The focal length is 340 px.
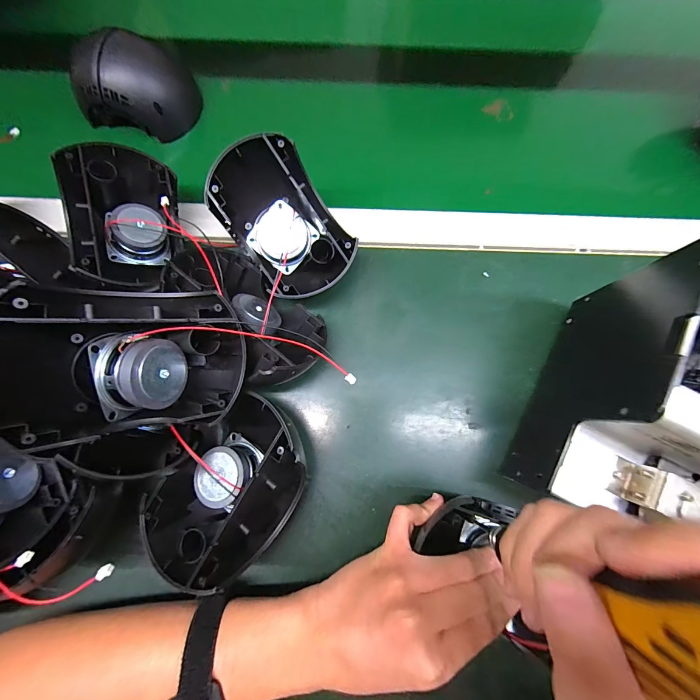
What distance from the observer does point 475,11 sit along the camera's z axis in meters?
0.611

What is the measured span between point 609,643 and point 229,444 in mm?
256

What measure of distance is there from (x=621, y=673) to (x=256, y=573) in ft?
0.774

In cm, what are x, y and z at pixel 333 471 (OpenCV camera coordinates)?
(-1.4, 10.8, 30.6)

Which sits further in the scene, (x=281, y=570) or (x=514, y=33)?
(x=514, y=33)

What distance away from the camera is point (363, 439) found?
1.034 feet

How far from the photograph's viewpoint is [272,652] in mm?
221

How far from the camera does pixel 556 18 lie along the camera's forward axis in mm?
588

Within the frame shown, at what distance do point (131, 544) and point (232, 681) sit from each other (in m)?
0.135

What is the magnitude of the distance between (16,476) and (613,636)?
1.037 feet

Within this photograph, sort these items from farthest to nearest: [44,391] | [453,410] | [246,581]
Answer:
1. [453,410]
2. [246,581]
3. [44,391]

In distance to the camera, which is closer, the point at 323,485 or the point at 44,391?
the point at 44,391

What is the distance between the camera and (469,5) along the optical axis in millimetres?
607

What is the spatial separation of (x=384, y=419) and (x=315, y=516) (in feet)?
0.333

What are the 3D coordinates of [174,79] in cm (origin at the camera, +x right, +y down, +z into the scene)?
(-18.9, -29.2, 36.6)

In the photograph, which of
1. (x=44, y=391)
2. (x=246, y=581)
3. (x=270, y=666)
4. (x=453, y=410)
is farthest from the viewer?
(x=453, y=410)

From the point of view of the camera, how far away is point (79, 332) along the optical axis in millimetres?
208

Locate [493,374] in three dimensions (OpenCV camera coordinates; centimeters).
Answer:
(13.6, 2.4, 32.4)

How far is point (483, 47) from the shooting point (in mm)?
645

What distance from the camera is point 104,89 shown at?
336mm

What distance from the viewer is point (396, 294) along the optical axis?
1.141 ft

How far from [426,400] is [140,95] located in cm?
42.2

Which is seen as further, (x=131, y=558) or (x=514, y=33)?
(x=514, y=33)
